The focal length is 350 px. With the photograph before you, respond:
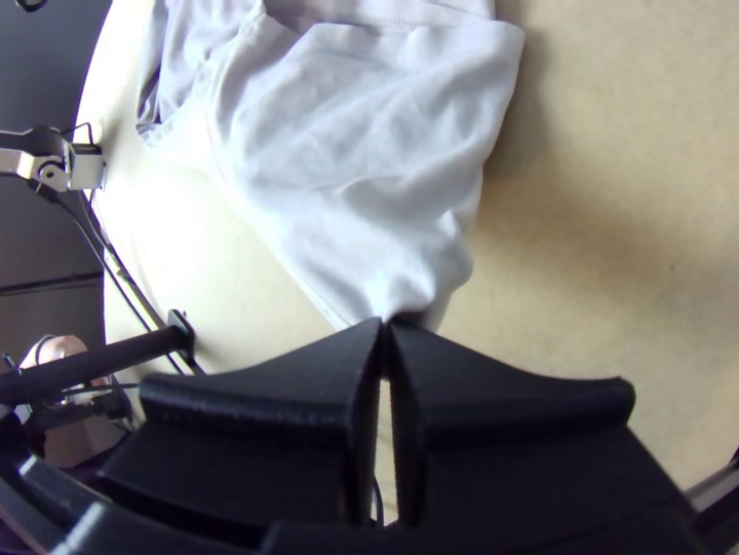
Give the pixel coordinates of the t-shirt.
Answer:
(357, 174)

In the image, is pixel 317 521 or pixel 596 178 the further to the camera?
pixel 596 178

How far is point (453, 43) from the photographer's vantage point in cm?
14.6

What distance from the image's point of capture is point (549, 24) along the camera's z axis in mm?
130

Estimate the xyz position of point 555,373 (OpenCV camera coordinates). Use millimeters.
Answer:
(100, 55, 169)

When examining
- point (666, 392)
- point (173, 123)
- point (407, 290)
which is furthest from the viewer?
point (173, 123)

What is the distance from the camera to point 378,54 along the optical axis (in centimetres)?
16.8

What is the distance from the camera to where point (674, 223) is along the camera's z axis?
0.403 ft

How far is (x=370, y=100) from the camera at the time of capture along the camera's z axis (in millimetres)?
166

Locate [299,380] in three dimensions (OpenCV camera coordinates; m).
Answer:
(-0.011, 0.016, 0.054)

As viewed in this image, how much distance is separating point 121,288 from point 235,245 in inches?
11.95

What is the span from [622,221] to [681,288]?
5.0 centimetres

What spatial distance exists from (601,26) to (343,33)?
0.15 m

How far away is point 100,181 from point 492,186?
0.56 metres

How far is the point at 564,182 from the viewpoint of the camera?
0.488 ft

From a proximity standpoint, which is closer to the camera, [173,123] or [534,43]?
[534,43]

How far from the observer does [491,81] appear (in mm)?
142

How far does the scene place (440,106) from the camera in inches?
5.90
